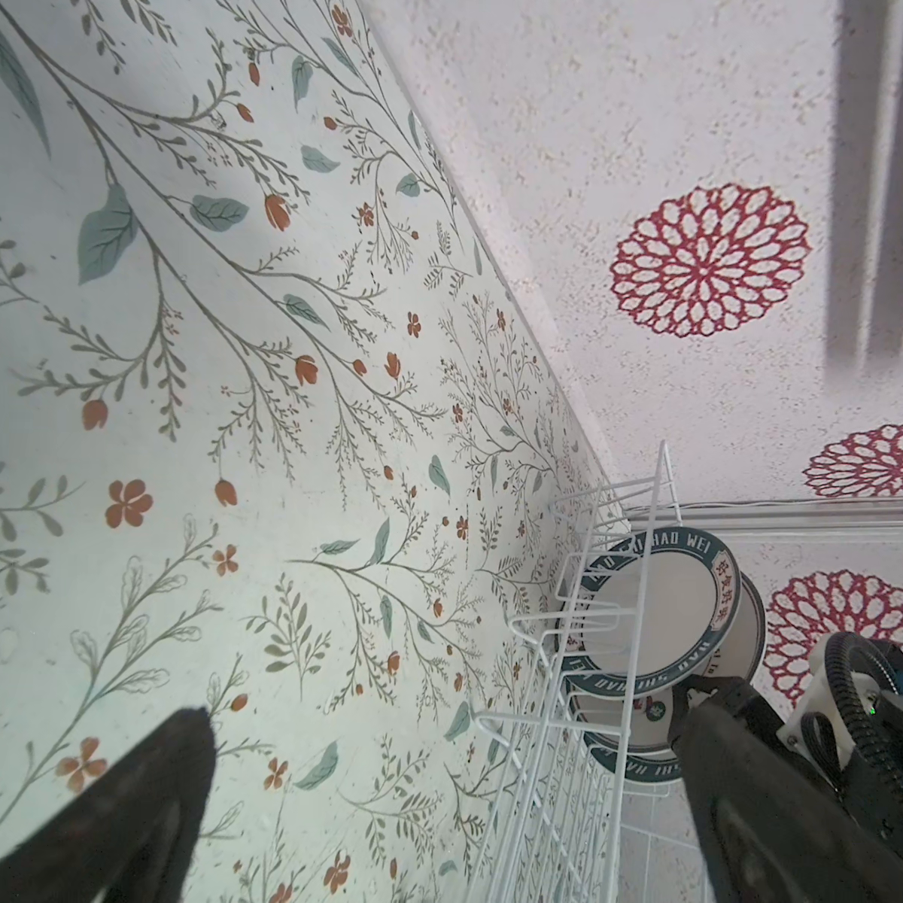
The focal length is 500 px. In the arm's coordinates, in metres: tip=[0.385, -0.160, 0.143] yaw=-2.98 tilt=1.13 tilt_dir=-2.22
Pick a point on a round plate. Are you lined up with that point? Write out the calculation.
Round plate: pixel (694, 572)
Spot straight below the gripper: (85, 665)
Gap right in the picture ~ 0.424 m
Gap up in the picture ~ 0.022 m
Picture right, in the arm's axes = (cos(yaw), sin(yaw)) = (cos(-2.98), sin(-2.98)) = (-0.987, -0.161)
Picture up, in the arm's axes = (-sin(yaw), cos(yaw)) = (0.161, -0.987)
Move = gap right * picture right + gap up * picture up = 0.424 * (-0.987, -0.161) + 0.022 * (0.161, -0.987) = (-0.415, -0.090) m
Goal = tip + move = (0.385, -0.160) + (-0.415, -0.090) = (-0.030, -0.250) m
Length of the move = sqrt((-0.415)**2 + (-0.090)**2) = 0.425 m
Lined up (within 0.02 m)? 0.425 >= 0.02, so no
